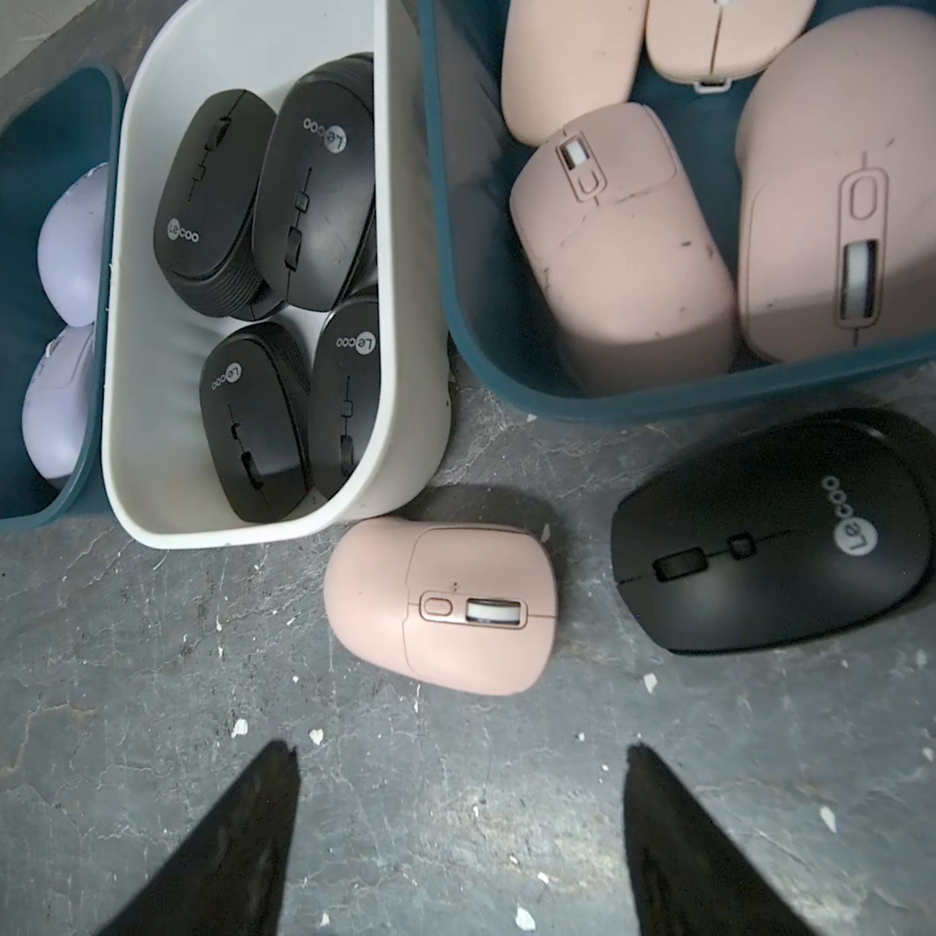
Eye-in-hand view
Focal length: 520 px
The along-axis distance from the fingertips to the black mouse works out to 62 mm.
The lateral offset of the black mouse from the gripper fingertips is 92 mm to the right.
